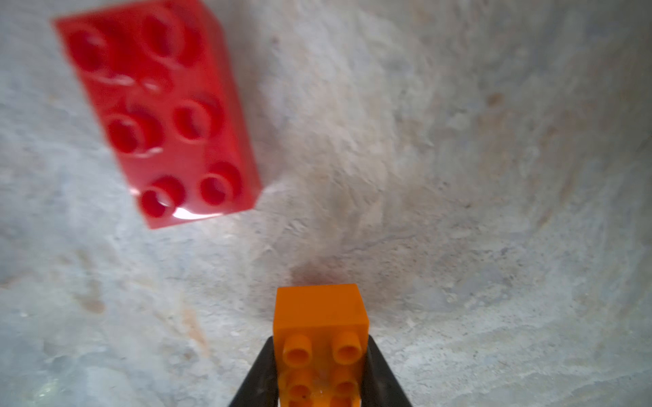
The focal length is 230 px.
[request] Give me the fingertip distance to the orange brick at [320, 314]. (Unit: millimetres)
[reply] 24 mm
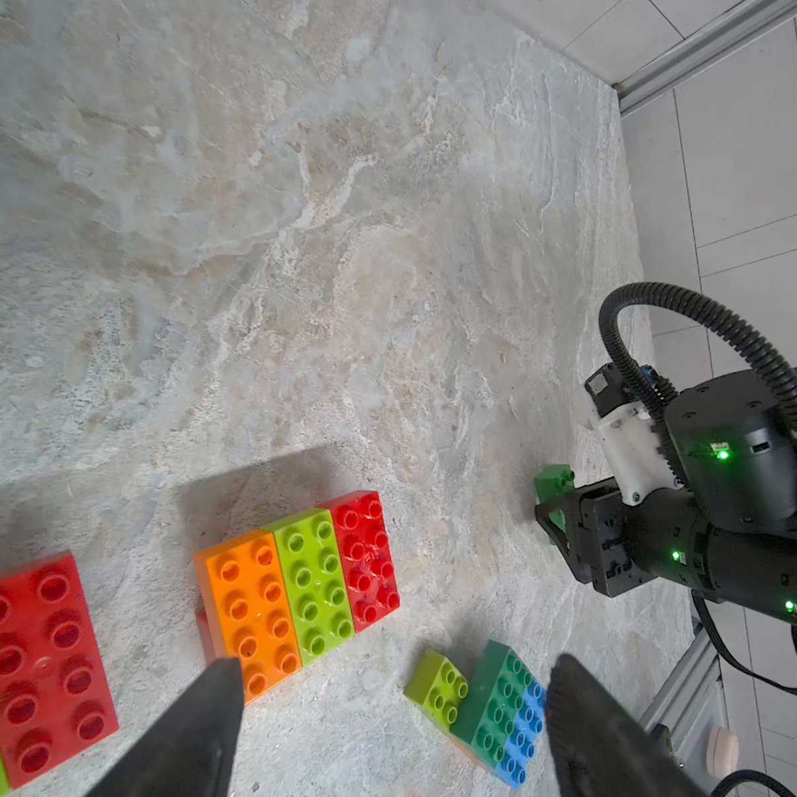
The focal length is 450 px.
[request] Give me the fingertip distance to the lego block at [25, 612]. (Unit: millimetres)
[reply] 136 mm
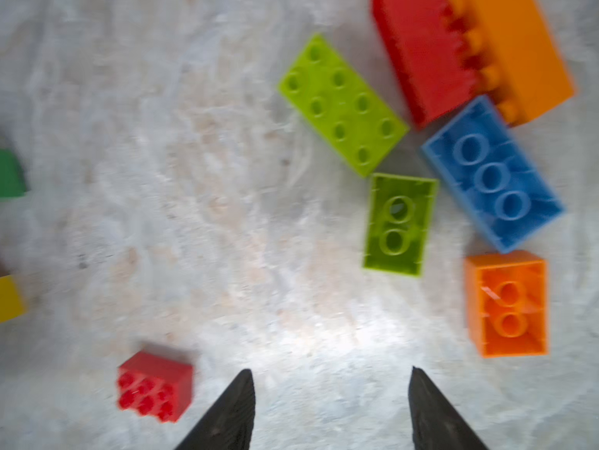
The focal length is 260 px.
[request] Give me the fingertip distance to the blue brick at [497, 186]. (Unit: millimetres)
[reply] 111 mm
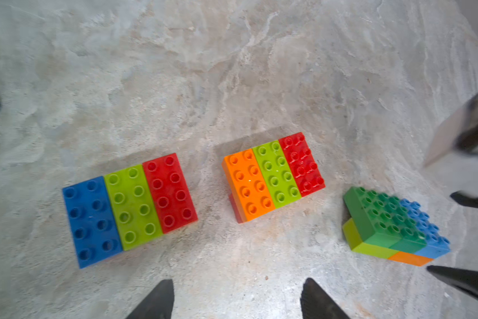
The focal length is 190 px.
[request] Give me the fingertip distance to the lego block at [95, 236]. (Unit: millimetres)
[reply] 124 mm
